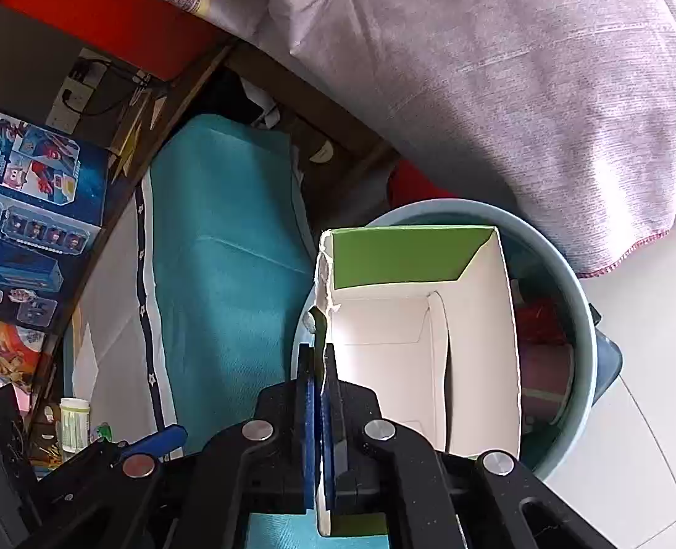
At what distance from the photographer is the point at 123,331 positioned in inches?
17.87

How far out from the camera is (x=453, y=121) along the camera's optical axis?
241 millimetres

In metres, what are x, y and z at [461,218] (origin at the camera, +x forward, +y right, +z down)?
(0.254, 0.087, -0.038)

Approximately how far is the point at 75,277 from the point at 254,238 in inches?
19.01

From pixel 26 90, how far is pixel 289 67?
734mm

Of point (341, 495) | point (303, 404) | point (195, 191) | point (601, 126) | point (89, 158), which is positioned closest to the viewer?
point (341, 495)

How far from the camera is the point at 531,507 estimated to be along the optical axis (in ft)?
0.19

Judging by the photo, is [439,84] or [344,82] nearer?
[439,84]

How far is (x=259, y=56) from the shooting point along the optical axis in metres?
0.46

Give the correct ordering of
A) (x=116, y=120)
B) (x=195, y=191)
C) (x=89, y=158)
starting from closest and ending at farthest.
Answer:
(x=195, y=191) → (x=89, y=158) → (x=116, y=120)

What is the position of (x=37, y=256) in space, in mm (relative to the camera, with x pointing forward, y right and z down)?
(550, -563, -28)

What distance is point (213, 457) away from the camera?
6.9 cm

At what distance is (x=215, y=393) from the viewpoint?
293 mm

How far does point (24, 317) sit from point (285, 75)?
0.79 metres

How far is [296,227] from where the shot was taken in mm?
536

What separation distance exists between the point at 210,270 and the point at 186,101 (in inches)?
10.87

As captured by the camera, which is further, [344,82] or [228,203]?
[228,203]

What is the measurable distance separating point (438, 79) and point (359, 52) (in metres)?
0.10

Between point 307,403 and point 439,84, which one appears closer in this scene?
point 307,403

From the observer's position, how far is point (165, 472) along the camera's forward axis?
0.223 ft

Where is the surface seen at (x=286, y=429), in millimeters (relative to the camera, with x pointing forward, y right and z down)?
(86, -12, 37)

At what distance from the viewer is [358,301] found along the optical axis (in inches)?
7.09

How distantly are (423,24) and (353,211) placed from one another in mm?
552
